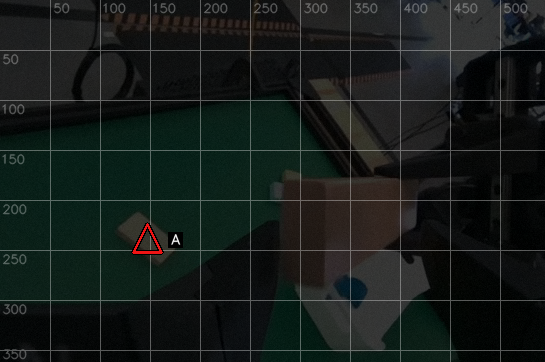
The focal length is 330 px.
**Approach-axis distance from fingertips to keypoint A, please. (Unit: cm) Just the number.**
22.6

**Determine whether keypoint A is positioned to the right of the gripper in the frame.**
No

